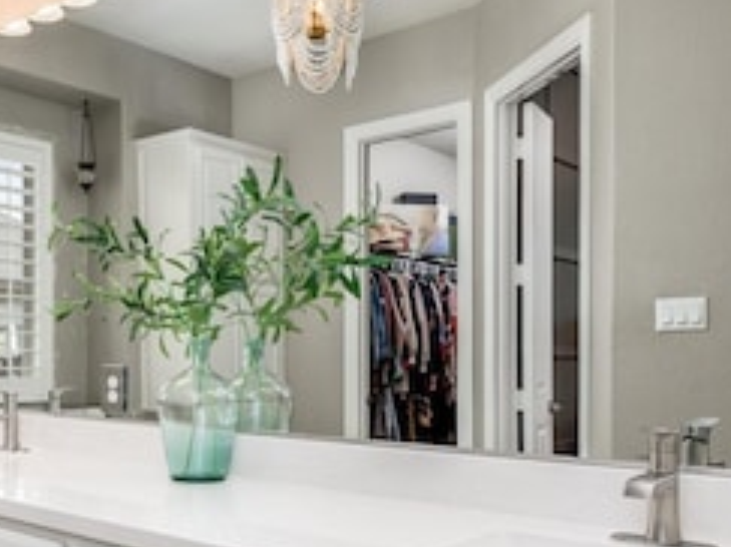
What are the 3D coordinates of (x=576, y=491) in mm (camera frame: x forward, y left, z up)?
(1532, -325, -358)

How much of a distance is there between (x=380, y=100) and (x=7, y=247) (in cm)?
128

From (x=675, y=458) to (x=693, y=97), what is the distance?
54 centimetres

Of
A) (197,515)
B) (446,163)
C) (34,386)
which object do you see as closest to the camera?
(197,515)

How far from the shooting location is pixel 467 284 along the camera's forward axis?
1717 millimetres

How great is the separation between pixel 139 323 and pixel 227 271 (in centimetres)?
39

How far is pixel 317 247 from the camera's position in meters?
1.86

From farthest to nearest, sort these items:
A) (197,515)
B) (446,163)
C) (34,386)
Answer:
(34,386), (446,163), (197,515)

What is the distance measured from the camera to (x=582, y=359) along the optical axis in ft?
5.18

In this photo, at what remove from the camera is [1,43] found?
8.33 ft

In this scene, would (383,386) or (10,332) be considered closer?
(383,386)

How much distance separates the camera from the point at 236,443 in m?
1.89

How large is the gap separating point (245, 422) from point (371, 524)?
0.51 meters

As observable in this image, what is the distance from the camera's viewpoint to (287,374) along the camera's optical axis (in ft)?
6.12

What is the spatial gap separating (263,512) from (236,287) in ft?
1.74

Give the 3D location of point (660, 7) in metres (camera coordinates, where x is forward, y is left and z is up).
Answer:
(1.54, -0.43, 0.40)

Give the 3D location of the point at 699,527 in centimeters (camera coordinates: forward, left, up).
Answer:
(142, -47, -38)

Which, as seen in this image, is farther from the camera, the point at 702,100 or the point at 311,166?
the point at 311,166

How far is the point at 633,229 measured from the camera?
1.53 m

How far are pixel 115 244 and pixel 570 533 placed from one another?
1302 mm

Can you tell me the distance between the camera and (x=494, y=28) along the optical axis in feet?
5.73

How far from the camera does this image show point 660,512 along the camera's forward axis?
1.39 m

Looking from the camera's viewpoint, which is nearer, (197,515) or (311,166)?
(197,515)
